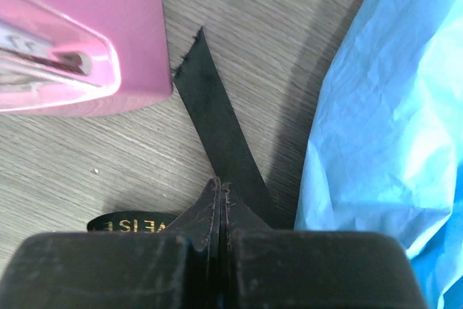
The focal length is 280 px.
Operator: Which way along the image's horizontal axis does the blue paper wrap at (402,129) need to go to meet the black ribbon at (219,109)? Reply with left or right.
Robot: left
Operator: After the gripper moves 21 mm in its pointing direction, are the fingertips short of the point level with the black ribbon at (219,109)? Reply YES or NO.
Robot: YES
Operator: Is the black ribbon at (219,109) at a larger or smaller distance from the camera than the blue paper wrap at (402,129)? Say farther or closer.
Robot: farther
